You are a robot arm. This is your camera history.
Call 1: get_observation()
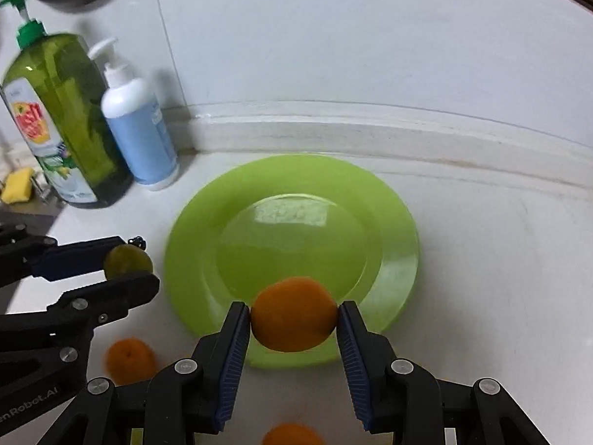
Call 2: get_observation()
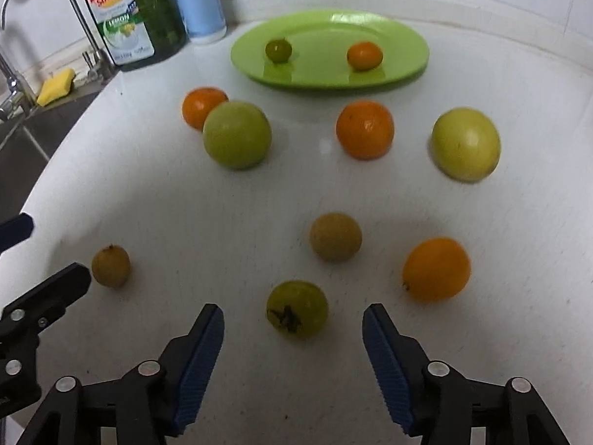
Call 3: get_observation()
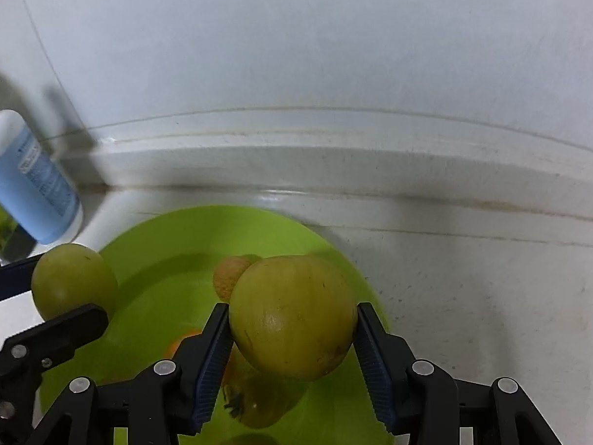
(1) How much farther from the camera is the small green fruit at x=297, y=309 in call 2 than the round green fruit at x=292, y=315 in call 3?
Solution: 3.6 cm
